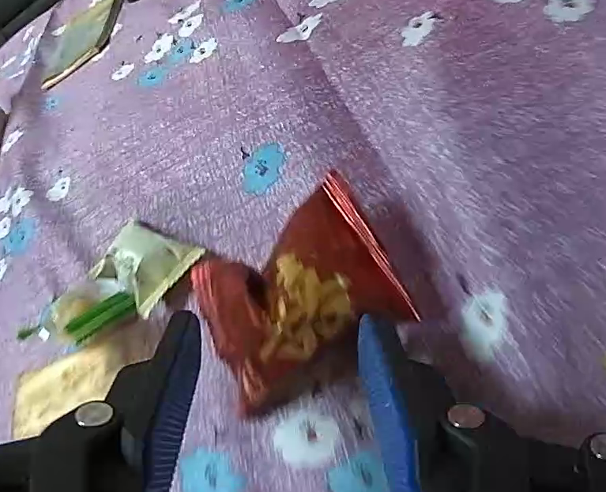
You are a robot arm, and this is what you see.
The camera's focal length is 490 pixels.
1. In this image, which is closer: the point at 390,191 or the point at 351,84?
point at 390,191
2. What depth does the camera see the point at 193,203 at, in cm?
21.2
3. What's the z-distance of the point at 287,144 from the camera, in cm?
19.8
